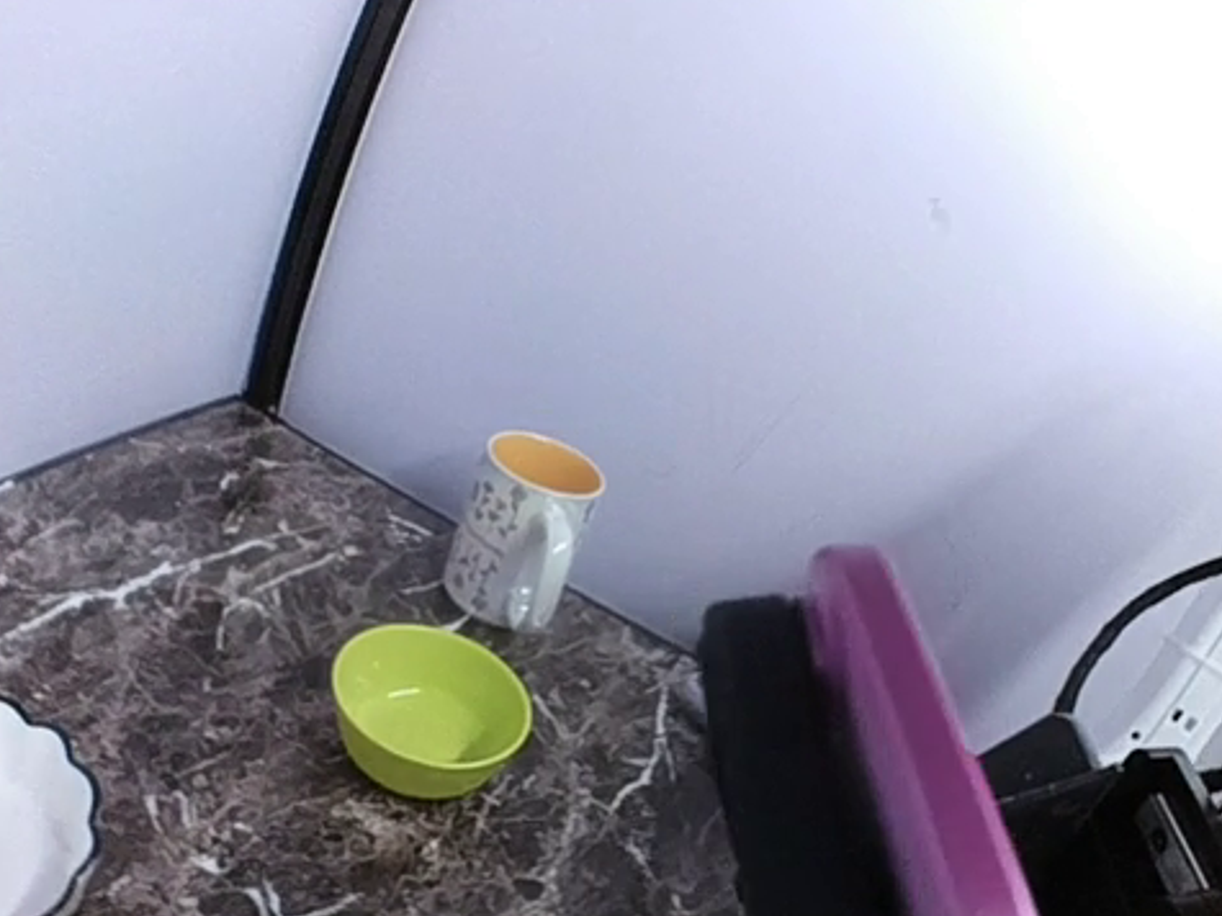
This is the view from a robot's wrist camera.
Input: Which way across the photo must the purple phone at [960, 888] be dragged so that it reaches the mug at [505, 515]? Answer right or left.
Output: Left.
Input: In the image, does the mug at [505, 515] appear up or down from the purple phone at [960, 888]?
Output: Up.
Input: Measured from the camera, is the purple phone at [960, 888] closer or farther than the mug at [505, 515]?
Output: Closer.
